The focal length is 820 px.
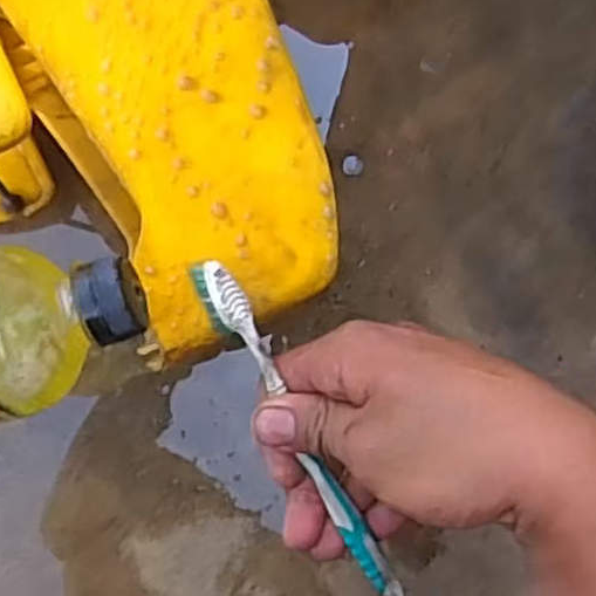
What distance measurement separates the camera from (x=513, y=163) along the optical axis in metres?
0.531

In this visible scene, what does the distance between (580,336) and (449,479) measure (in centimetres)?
27.6

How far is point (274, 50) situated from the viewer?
35.6cm

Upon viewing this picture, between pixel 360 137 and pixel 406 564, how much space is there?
27.2 centimetres

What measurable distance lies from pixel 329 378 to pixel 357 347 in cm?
1.8

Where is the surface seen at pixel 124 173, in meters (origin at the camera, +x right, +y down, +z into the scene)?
(-0.070, -0.051, 0.342)

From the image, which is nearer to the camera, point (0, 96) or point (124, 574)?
point (0, 96)

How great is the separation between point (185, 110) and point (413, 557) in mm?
320

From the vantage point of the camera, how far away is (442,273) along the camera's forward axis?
0.533 meters

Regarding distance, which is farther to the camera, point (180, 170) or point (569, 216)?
point (569, 216)

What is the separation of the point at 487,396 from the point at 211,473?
0.909 feet

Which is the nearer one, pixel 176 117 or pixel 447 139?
pixel 176 117

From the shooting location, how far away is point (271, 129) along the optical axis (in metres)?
0.355

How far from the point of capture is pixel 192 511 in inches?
20.83

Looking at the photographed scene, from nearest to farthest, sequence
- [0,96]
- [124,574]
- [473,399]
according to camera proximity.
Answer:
[473,399], [0,96], [124,574]

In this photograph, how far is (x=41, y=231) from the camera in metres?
0.546

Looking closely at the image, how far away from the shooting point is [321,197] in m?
0.357

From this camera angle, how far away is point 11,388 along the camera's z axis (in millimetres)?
271

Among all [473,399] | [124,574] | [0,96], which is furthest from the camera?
[124,574]

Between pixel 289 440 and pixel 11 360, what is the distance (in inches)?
4.70

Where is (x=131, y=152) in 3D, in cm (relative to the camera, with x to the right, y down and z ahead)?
(-6.8, -6.0, 34.2)

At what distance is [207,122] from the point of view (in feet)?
1.149

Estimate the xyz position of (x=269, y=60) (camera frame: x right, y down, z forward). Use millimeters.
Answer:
(-12, -105, 356)
